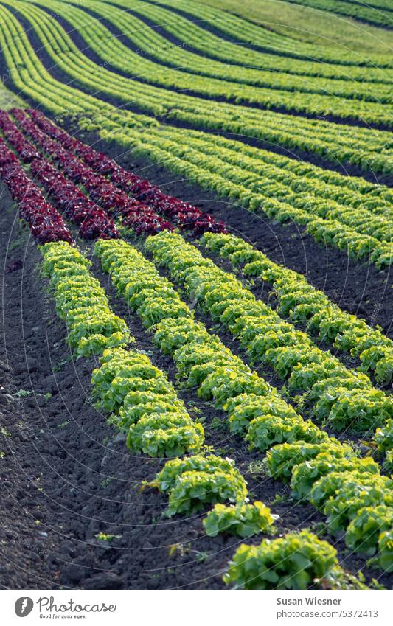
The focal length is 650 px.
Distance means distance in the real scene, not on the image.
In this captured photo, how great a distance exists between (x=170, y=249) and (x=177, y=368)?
6708 millimetres

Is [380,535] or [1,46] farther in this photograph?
[1,46]

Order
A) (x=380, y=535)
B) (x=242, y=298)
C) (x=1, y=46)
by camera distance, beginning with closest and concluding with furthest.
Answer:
(x=380, y=535), (x=242, y=298), (x=1, y=46)

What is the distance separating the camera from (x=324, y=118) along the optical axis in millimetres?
35469

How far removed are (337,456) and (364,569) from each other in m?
2.05

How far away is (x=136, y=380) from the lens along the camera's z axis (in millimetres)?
12094

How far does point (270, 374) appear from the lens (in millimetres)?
13438

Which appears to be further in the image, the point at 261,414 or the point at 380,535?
the point at 261,414

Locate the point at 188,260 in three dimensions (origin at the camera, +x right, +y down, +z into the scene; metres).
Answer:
(-0.23, -1.48, 18.39)

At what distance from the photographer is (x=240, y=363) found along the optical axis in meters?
12.7

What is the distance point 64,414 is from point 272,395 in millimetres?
4423

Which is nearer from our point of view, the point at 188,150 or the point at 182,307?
the point at 182,307

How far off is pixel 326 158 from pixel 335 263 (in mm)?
10714

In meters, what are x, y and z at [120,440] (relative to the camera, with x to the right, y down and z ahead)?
(-1.35, 2.26, 11.54)

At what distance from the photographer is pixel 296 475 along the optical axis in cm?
942

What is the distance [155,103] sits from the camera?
139ft

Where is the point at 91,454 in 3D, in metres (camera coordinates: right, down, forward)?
(-1.90, 2.56, 11.78)

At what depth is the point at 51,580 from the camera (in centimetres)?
921

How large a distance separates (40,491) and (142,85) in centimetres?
4369

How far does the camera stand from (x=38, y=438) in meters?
12.7

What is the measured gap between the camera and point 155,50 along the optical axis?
201 ft

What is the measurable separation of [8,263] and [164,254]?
6042 mm

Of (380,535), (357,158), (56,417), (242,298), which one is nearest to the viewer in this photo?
(380,535)
